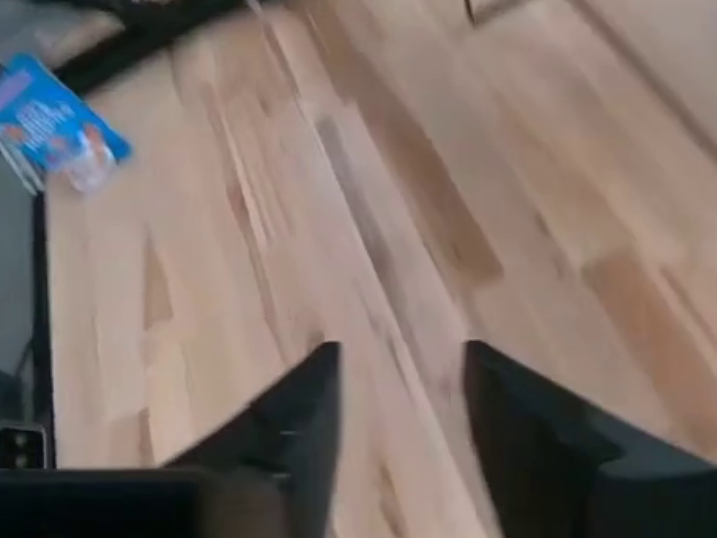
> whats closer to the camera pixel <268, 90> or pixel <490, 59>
pixel <490, 59>
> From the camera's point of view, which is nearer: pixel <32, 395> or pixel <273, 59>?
pixel <32, 395>
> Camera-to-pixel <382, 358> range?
approximately 37.9 centimetres
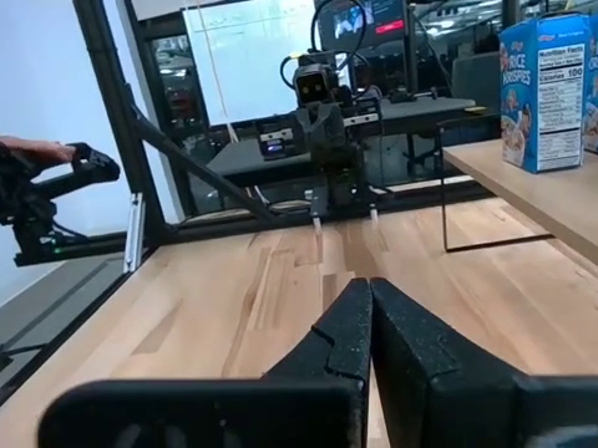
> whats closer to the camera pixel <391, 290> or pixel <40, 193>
pixel <391, 290>
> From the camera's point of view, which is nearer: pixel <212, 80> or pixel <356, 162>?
pixel <356, 162>
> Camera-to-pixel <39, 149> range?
approximately 81.9 centimetres
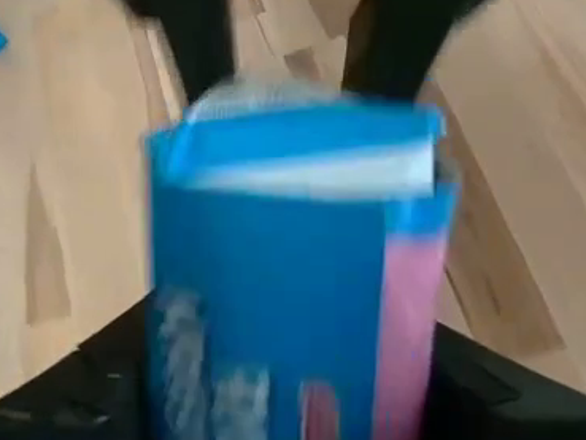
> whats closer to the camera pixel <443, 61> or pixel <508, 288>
pixel <508, 288>
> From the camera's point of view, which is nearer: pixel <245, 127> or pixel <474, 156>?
pixel <245, 127>
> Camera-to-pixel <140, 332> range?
approximately 7.7 centimetres
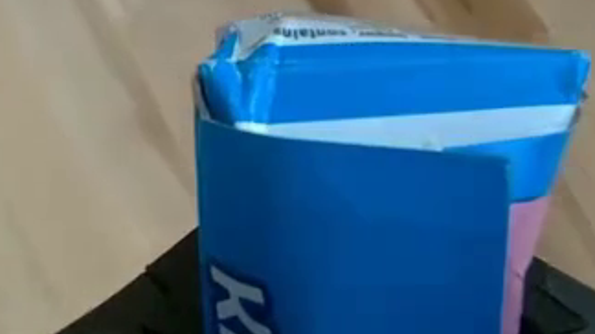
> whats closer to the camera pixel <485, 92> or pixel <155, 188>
pixel <485, 92>
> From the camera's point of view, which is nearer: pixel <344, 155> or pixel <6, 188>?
pixel <344, 155>
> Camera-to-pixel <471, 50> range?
approximately 6.2 centimetres
